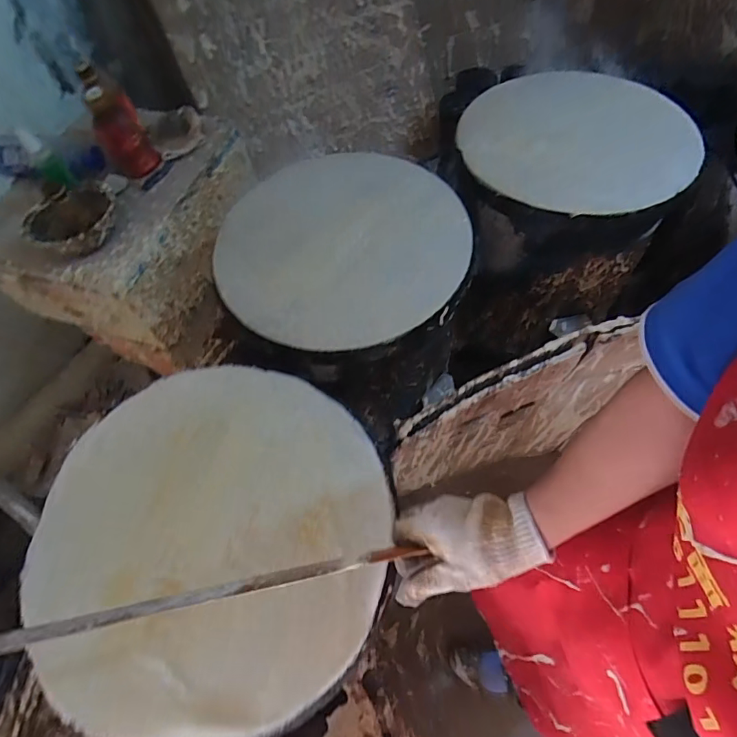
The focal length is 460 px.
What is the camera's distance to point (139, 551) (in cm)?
50.5

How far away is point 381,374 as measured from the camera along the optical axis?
731mm

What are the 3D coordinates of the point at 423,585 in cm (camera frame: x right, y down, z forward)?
(5.1, 19.9, 42.2)

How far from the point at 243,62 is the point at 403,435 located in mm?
1075

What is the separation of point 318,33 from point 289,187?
72.4cm

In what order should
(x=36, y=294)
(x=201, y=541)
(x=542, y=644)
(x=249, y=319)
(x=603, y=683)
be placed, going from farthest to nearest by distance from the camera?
1. (x=36, y=294)
2. (x=249, y=319)
3. (x=542, y=644)
4. (x=201, y=541)
5. (x=603, y=683)

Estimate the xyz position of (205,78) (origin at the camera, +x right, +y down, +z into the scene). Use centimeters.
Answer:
(-40.3, -71.9, 114.3)

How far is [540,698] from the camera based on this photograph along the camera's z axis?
23.12 inches

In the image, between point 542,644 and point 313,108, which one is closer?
point 542,644

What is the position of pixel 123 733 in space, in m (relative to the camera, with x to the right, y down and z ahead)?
(-0.216, 0.321, 0.405)

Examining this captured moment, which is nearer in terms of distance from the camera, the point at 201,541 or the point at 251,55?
the point at 201,541

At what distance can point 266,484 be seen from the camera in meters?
0.521

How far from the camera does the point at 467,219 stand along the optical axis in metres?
0.707

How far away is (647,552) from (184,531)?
1.469ft

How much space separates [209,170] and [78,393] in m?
0.948

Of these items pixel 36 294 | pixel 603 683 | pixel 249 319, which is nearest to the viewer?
pixel 603 683

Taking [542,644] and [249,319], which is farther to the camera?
[249,319]

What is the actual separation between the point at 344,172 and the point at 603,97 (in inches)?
20.48

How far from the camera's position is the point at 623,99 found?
0.850 metres

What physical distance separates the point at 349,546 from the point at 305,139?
1173 mm

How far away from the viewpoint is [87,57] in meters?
1.215

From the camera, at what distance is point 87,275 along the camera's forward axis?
717 millimetres

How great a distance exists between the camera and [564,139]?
2.631 ft
